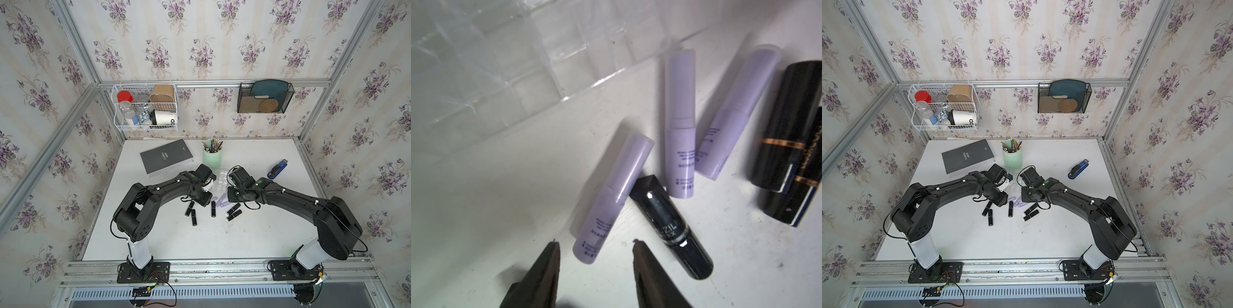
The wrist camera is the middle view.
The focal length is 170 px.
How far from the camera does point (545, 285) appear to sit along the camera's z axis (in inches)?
2.70

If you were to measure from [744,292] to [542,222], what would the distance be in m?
0.181

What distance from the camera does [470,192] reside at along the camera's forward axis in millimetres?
96

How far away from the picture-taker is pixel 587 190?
11.4cm

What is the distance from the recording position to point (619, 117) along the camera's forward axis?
110 mm

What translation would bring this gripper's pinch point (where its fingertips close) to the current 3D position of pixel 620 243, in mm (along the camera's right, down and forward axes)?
(13, 11, 32)

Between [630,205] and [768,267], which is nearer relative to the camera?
[630,205]

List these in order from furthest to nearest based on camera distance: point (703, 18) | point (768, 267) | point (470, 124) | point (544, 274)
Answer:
point (768, 267), point (703, 18), point (470, 124), point (544, 274)

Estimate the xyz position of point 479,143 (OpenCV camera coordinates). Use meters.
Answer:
(-0.080, -0.005, 0.092)

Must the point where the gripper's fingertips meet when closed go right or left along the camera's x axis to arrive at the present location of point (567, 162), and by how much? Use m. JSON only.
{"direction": "left", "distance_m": 0.021}

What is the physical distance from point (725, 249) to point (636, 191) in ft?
0.323

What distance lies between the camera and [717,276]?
153 mm

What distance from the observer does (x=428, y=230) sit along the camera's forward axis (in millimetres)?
93

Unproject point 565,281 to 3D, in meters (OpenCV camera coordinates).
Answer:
(-0.038, 0.086, 0.122)

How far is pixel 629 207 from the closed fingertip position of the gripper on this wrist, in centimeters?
3.7

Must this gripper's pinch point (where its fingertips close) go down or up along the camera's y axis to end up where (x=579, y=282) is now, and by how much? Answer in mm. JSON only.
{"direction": "down", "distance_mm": 39}

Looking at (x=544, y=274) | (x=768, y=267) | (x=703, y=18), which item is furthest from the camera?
(x=768, y=267)

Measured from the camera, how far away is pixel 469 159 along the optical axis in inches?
3.64

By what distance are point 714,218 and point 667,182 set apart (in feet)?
0.185

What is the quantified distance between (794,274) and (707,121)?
0.160 m

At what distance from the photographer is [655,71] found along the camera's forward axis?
0.110m

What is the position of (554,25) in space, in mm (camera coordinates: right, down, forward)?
(-34, -65, 90)

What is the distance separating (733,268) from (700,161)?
101 mm

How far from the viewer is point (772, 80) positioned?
132 millimetres

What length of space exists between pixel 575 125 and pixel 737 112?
9.9 centimetres

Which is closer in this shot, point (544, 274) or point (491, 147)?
point (544, 274)
